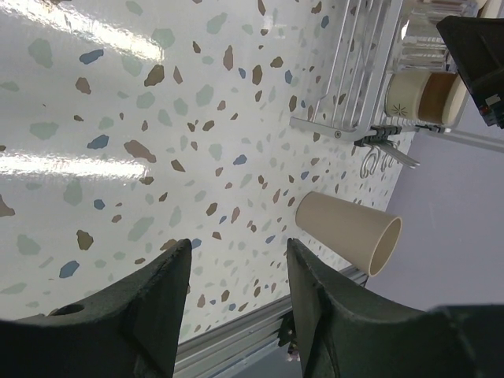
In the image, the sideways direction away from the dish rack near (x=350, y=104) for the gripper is left.
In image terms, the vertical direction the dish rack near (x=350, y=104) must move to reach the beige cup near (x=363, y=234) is down.
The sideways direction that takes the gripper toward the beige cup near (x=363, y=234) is right.
